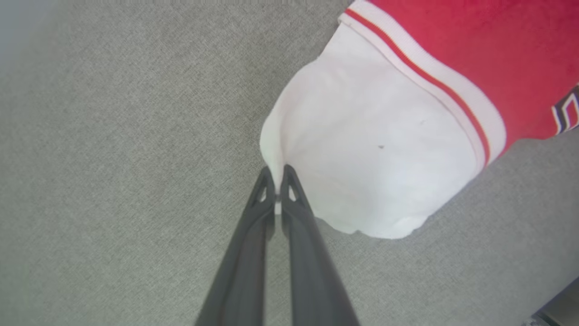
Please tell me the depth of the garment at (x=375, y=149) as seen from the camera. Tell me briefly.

That's 14.2 centimeters.

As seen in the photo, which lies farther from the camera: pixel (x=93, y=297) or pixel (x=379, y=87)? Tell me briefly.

Pixel (x=93, y=297) is more distant.

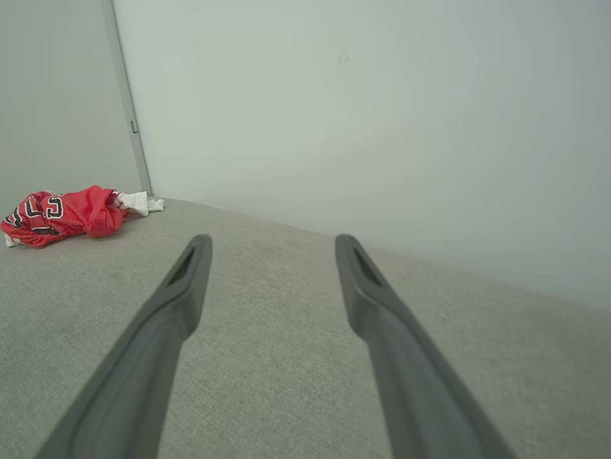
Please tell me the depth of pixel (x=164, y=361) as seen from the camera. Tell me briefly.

That's 6.8 centimeters.

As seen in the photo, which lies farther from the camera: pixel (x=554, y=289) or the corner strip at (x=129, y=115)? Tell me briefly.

The corner strip at (x=129, y=115) is more distant.

